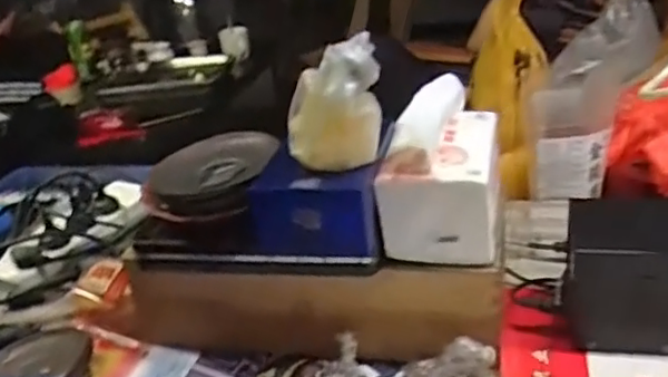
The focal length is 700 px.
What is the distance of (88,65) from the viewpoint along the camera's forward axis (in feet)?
7.180

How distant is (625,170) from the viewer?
2.896 feet

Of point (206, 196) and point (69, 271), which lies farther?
point (69, 271)

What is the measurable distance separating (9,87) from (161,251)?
2092 mm

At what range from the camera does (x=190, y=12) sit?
2372mm

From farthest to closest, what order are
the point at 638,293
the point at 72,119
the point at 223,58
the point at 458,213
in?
the point at 223,58, the point at 72,119, the point at 638,293, the point at 458,213

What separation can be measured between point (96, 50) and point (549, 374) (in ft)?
6.371

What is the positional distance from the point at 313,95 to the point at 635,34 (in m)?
0.716

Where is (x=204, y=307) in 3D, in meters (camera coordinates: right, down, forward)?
(-0.122, 0.112, 0.665)

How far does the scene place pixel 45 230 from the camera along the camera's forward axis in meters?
0.851

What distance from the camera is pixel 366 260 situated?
575 millimetres

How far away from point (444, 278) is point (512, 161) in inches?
16.45

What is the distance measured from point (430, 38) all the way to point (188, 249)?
200.0 centimetres

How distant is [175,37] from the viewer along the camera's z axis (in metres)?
2.405

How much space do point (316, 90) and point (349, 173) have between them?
6.8cm

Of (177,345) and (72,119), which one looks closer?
(177,345)

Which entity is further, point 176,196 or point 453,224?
point 176,196

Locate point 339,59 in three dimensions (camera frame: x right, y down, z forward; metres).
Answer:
(0.004, -0.092, 0.502)

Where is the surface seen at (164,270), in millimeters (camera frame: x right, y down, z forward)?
(-155, 74, 641)

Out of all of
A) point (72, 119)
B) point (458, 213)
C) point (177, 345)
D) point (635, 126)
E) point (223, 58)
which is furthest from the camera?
point (223, 58)

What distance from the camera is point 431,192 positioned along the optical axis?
54.9cm

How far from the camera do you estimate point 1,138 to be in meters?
1.768

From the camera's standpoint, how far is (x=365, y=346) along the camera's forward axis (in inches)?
24.49
